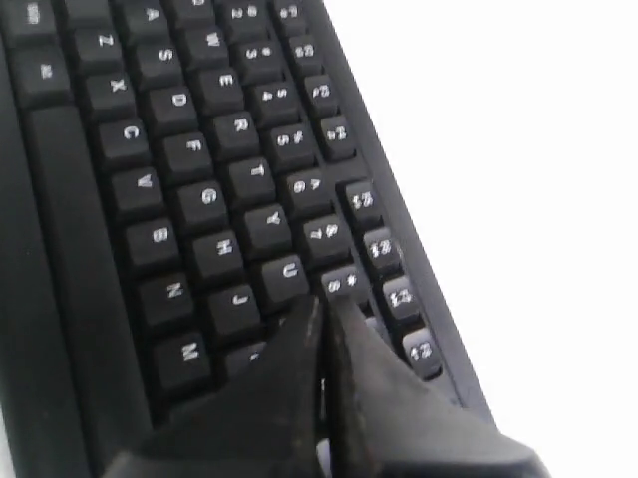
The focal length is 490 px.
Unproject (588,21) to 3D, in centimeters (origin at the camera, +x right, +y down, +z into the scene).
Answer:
(16.4, -12.0, 30.0)

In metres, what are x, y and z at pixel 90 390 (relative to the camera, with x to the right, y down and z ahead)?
(-0.065, 0.049, 0.142)

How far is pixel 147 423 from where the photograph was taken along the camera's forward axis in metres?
0.143

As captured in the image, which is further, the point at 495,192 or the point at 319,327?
the point at 495,192

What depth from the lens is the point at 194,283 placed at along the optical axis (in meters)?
0.160

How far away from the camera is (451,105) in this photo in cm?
24.6

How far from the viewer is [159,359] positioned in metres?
0.148

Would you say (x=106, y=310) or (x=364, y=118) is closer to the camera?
(x=106, y=310)

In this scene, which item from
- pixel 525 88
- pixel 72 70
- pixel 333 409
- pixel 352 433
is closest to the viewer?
pixel 352 433

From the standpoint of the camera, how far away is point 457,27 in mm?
266

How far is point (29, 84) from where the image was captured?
0.167 m

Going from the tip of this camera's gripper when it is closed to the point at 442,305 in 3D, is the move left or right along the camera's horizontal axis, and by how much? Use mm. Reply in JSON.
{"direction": "right", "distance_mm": 44}

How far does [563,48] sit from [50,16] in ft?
0.856

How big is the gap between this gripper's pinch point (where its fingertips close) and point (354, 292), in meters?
0.053

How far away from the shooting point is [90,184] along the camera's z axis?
6.35 inches

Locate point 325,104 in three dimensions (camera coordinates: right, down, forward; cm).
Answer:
(0.3, -4.6, 19.5)

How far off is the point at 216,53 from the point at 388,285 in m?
0.109

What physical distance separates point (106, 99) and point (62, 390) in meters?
0.096

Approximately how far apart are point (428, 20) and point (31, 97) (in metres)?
0.192

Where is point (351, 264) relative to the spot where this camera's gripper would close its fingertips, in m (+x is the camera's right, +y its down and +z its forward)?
(0.010, -0.018, 0.055)

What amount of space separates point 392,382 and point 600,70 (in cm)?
28.3

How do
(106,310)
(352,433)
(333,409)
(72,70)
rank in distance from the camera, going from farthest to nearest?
1. (72,70)
2. (106,310)
3. (333,409)
4. (352,433)

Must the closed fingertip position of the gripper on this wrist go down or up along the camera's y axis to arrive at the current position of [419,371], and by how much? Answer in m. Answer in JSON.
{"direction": "down", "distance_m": 0.018}

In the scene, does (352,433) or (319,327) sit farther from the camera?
(319,327)

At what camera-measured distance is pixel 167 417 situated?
5.70 inches

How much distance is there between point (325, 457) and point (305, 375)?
86mm

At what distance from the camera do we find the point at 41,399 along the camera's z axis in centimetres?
14.1
